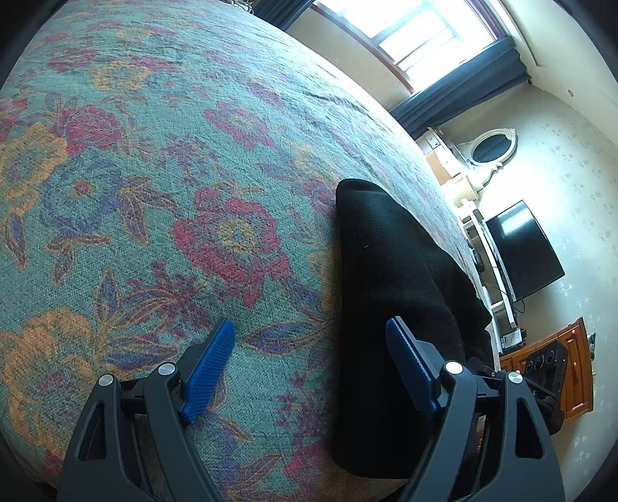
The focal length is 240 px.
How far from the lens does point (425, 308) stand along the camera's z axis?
136mm

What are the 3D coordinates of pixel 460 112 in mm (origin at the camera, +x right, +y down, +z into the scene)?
(2010, -1940, 2217)

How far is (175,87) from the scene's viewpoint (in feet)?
0.501

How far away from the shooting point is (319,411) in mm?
116

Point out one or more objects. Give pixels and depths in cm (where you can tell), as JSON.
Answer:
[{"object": "pants", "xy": [393, 293], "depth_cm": 14.4}, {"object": "bright window", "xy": [417, 34]}, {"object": "dark TV", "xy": [521, 251]}, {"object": "bedspread", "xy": [154, 192], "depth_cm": 10.8}]

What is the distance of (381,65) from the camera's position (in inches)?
81.32

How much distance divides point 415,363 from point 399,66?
3351 mm

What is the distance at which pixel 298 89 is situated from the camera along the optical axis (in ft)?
1.184

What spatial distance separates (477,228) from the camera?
1.658 metres

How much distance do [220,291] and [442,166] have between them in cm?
268.4

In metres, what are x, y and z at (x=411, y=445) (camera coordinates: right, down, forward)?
(0.051, 0.094, 0.083)

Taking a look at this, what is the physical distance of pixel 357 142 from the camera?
411mm

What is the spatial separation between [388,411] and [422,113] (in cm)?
327.3

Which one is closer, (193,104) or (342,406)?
(342,406)

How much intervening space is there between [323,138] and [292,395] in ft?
1.011

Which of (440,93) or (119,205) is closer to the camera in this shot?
(119,205)

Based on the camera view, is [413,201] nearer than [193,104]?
No

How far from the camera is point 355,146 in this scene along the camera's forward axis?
1.244 feet
